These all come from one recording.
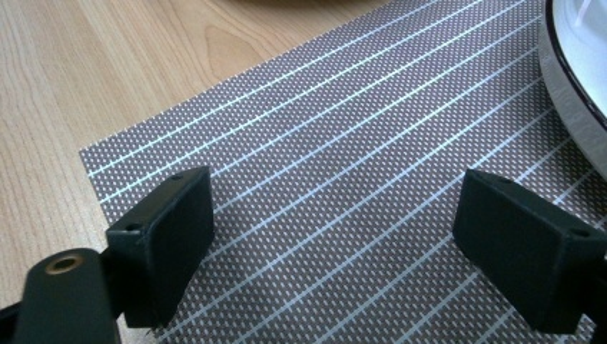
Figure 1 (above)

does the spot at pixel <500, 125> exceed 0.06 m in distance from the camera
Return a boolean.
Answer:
true
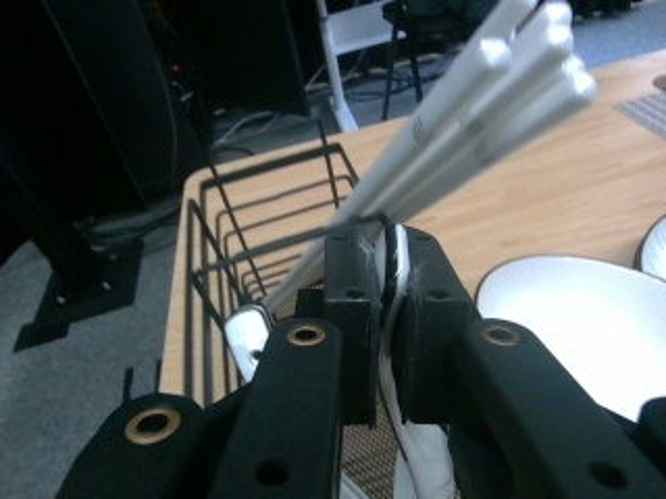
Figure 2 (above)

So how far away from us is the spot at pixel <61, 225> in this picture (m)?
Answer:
1.259 m
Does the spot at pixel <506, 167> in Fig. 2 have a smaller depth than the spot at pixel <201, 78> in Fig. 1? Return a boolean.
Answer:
false
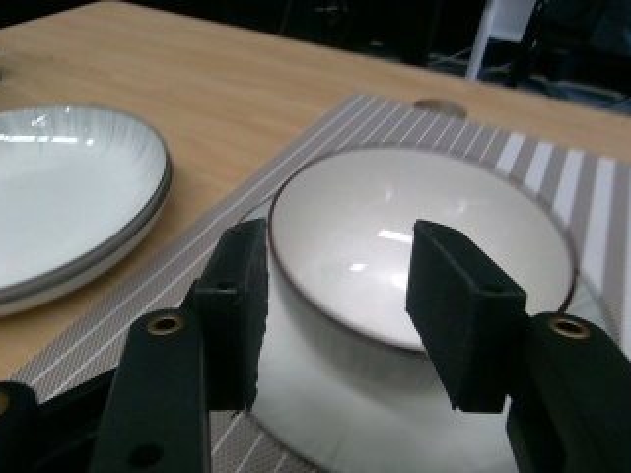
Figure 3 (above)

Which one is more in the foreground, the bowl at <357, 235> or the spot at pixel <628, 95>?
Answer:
the bowl at <357, 235>
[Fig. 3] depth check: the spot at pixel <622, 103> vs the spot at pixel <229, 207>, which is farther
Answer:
the spot at pixel <622, 103>
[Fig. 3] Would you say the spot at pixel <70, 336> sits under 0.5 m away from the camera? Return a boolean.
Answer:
true
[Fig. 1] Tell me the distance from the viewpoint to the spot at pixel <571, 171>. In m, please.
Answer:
0.111 m
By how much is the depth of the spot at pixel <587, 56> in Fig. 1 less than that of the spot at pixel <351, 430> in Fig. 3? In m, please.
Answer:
0.044 m
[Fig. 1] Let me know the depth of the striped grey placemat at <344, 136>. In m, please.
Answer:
0.119 m
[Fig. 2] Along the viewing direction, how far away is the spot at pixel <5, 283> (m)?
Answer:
1.465 m
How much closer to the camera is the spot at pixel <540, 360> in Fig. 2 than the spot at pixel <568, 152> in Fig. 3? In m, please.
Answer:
0.286 m
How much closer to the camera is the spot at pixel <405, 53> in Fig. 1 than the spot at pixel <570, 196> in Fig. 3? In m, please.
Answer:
0.169 m
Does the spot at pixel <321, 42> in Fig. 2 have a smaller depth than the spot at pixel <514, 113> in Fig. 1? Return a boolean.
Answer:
false
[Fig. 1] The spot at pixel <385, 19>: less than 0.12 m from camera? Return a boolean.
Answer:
false
